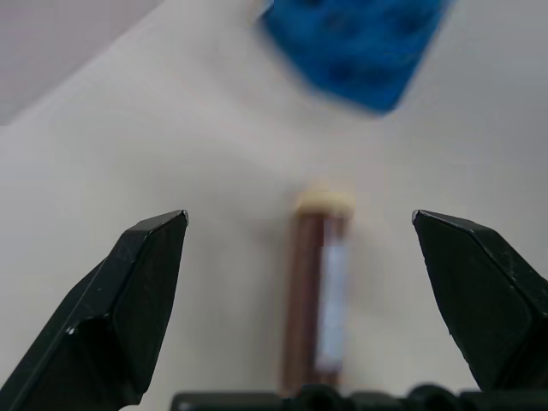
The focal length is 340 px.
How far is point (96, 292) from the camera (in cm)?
6.2
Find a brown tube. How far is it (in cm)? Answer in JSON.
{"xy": [318, 276], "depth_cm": 15.4}
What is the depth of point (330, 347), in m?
0.145
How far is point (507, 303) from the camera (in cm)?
6.5
